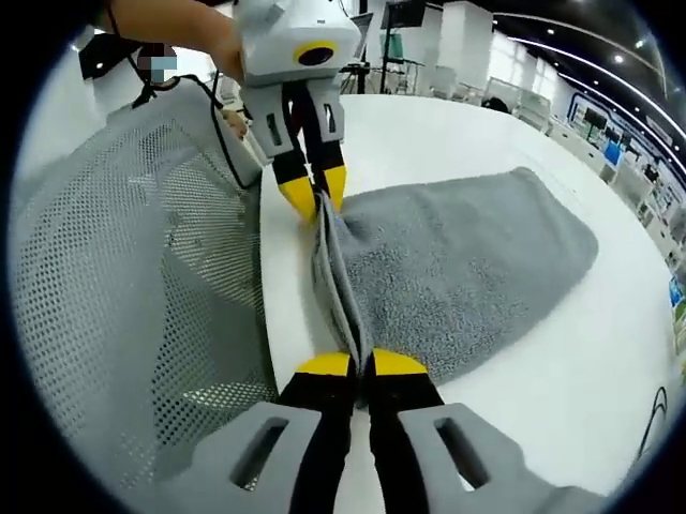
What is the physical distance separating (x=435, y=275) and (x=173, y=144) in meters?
0.280

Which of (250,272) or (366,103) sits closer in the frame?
(250,272)

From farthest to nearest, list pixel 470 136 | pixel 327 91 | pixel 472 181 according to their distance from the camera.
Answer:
pixel 470 136, pixel 472 181, pixel 327 91

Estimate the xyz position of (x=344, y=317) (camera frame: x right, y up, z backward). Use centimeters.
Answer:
(-0.6, -3.8, -12.9)

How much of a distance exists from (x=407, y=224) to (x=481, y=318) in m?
0.104

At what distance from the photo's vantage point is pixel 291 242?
19.7cm

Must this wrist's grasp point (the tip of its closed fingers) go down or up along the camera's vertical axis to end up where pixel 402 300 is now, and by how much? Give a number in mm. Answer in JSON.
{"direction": "up", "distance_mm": 22}

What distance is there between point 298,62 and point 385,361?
18.4cm

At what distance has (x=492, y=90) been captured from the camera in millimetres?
1910

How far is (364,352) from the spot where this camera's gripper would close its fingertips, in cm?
1.8

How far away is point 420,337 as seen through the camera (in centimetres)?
13.3

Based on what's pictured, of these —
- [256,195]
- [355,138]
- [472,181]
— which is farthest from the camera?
[355,138]

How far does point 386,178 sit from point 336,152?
4.08 inches

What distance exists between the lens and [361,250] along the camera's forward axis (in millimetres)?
180

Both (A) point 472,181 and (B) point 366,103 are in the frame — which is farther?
(B) point 366,103

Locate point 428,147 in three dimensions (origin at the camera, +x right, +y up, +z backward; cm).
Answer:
(12.8, 18.2, -35.4)

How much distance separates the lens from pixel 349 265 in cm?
17.0

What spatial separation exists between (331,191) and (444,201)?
4.65 inches

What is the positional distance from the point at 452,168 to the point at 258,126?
272 mm

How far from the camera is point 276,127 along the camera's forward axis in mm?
150

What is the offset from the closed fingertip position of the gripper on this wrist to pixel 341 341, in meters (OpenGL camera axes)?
(-0.020, -0.001, -0.007)

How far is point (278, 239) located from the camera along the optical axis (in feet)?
0.656

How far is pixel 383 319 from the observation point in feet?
0.464

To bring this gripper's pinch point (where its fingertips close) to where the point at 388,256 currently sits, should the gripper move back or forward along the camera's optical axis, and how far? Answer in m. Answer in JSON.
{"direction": "forward", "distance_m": 0.046}

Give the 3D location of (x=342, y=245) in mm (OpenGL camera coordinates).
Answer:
(-10, 5, -183)

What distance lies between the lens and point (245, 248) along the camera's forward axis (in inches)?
7.66
